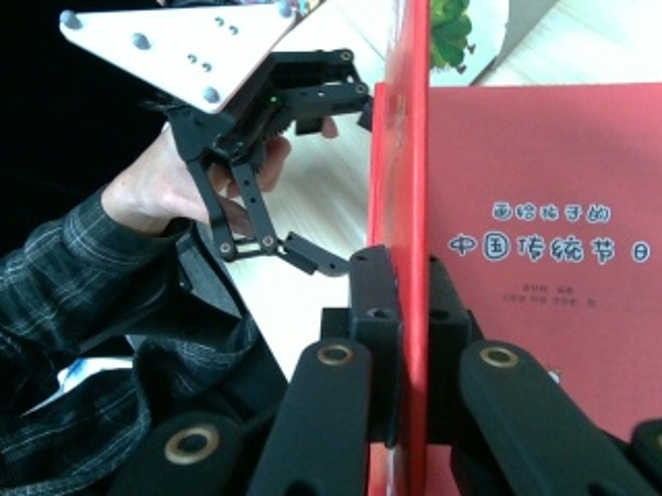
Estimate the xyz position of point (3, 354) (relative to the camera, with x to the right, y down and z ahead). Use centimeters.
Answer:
(-26.6, 8.7, 37.2)

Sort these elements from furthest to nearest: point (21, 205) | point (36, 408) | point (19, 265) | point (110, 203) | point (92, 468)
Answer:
point (21, 205) > point (36, 408) > point (92, 468) > point (19, 265) > point (110, 203)

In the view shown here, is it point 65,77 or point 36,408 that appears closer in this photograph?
point 36,408

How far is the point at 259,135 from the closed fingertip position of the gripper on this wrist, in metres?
0.17

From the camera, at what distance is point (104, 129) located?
1.15m

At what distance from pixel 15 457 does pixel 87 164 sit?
3.186 feet

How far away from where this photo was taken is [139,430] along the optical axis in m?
0.41

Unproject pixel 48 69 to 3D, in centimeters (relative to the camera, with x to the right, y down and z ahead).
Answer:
(-61.7, -39.2, 99.9)

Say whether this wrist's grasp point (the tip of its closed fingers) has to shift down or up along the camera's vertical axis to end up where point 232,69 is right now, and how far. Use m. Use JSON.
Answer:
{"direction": "up", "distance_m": 0.085}

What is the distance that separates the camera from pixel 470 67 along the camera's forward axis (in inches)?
12.33

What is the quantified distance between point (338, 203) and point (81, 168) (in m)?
1.05

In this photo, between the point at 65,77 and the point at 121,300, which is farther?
the point at 65,77

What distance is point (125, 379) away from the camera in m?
0.46

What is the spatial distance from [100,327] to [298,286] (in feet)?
0.78

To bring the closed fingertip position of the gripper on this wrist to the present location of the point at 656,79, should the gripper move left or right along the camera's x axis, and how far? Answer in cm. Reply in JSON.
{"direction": "right", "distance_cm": 17.2}

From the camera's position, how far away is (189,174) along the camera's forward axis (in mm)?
264

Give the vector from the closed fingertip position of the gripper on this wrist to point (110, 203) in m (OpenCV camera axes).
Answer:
(-0.163, -0.037, 0.200)

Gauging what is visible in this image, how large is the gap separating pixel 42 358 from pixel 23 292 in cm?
7.7

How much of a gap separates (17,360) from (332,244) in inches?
11.09

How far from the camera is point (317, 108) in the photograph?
25.7 centimetres

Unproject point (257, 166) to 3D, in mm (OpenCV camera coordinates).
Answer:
(-41, -46, 253)

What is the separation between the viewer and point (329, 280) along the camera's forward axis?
34.0 centimetres

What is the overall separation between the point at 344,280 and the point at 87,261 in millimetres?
190

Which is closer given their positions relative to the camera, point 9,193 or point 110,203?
point 110,203

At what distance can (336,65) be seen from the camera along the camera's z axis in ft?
0.86

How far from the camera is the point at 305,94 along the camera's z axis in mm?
255

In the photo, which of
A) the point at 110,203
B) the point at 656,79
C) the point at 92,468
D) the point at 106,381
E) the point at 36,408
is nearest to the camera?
the point at 656,79
